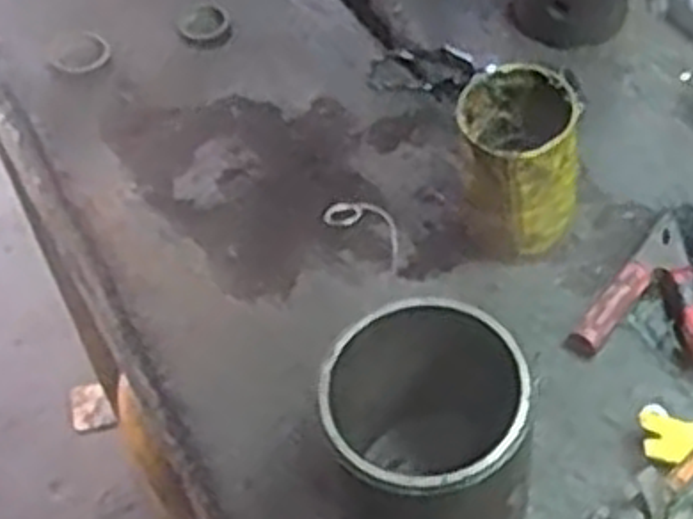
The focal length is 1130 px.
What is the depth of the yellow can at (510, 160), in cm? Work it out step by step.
Edges: (512, 63), (535, 257)
True size: about 12.8 cm
Size in the image = sqrt((535 - 512)^2 + (257 - 63)^2) = 195 px
Distance from the camera = focal length * true size / size in the image = 1130 * 12.8 / 195 = 74.2 cm
